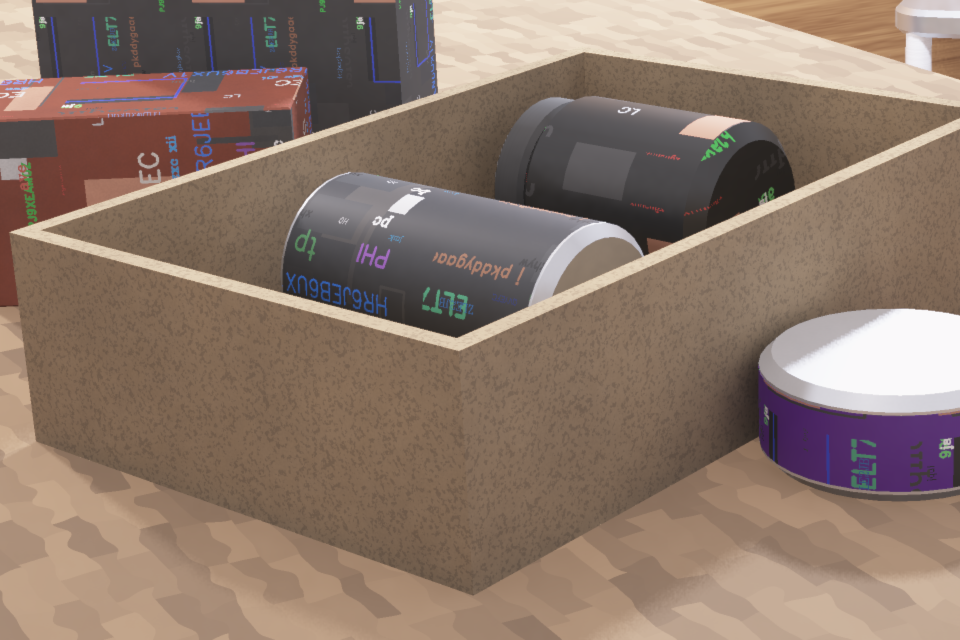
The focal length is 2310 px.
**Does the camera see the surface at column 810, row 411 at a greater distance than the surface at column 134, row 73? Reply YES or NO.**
NO

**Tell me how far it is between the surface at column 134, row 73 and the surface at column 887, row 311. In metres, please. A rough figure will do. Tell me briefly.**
Estimated: 0.39 meters.

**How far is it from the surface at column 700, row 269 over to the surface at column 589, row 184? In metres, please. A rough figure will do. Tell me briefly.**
0.16 meters

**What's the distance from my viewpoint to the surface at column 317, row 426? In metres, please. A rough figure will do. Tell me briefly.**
Approximately 0.69 meters.

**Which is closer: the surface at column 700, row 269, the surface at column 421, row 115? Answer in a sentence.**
That would be the surface at column 700, row 269.

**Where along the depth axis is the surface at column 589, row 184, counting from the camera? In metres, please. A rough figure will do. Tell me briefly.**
Depth: 0.87 meters.

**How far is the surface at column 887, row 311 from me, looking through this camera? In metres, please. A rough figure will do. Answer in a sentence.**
It's 0.76 meters away.

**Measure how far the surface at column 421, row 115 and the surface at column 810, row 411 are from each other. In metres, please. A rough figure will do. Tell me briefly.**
~0.25 meters

